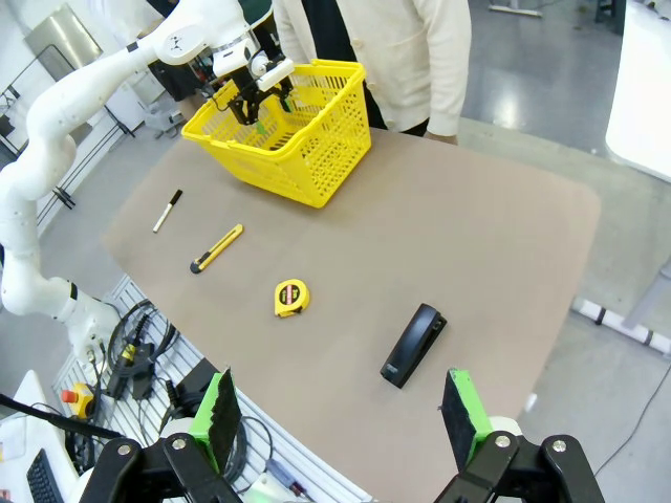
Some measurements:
> the depth at point column 123, row 323?
96.7cm
> Depth estimate for point column 621, row 254, please.
131.5cm
> Which one is closer up, point column 620, row 349 or point column 374, row 147?
Point column 374, row 147
> When you look at this photo, can you tell me which of the two, point column 436, row 298 or point column 526, row 160, is positioned farther away from the camera that took it?
Point column 526, row 160
> Please report the distance between the lens and point column 497, row 81.
212.6cm
> Taking depth into account, what's the distance between point column 497, row 81 and point column 620, row 349?
179.8cm
